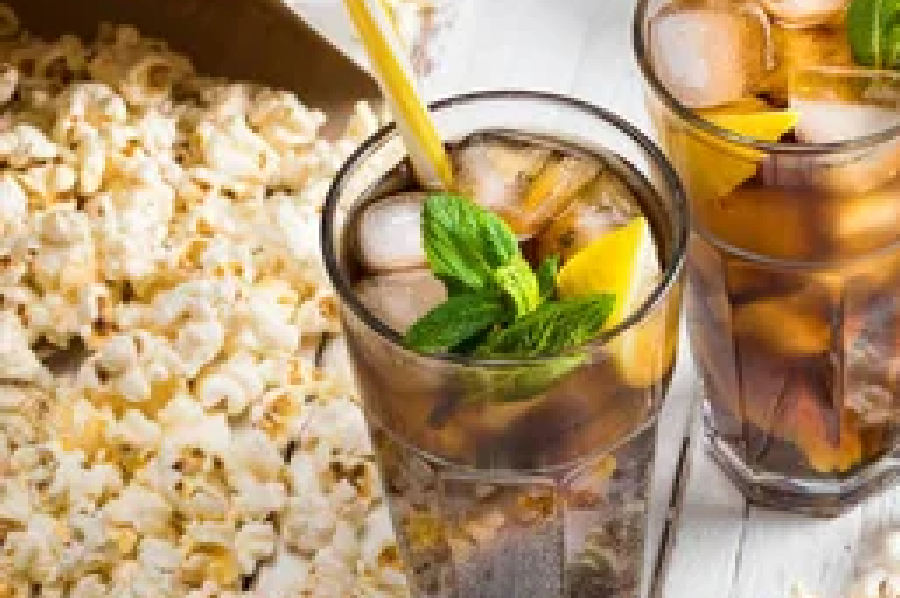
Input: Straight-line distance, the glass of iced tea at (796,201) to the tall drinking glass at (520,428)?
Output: 8.6 cm
